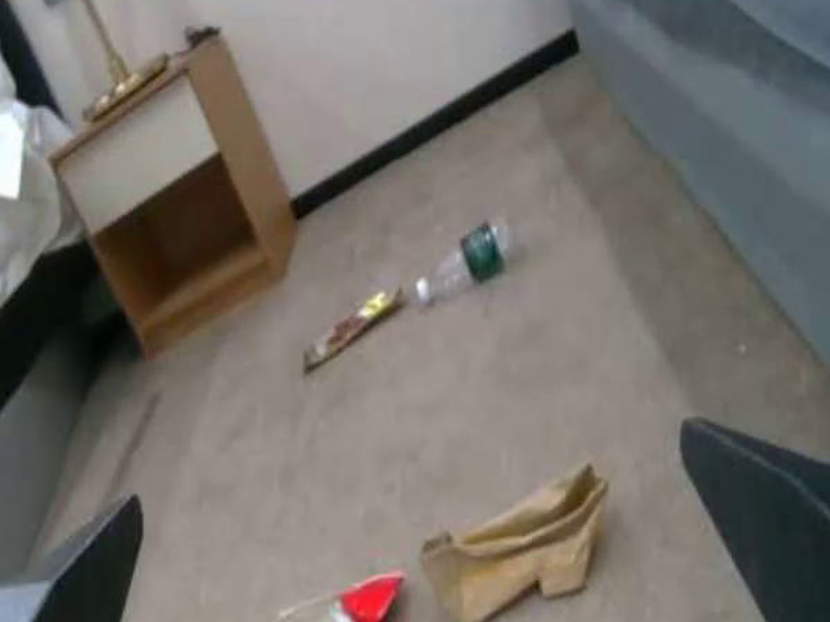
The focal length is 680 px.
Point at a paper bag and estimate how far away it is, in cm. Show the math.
Position in the image: (517, 549)
Endpoints: (437, 597), (600, 518)
Span in the image = sqrt((600 - 437)**2 + (597 - 518)**2) = 181 px
Physical span ~ 16.8 cm
Depth = focal length * physical span / span in the image = 680 * 16.8 / 181 = 63.1 cm
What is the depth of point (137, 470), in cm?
130.5
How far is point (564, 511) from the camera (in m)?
0.657
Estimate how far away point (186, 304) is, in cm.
169.1
